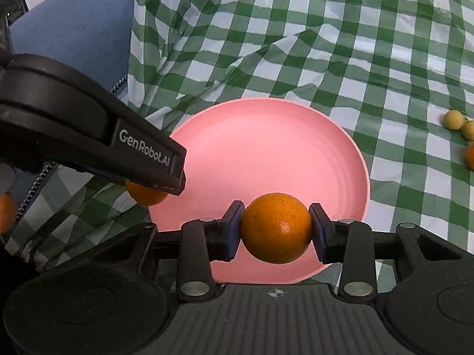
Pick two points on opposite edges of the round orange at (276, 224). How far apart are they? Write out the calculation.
Real size: about 3.3 cm
Edge pixels: (276, 192), (276, 264)
Apparent size = 264 - 192 = 72 px
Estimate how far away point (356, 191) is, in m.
0.237
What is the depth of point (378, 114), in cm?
32.5
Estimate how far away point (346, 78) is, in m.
0.363
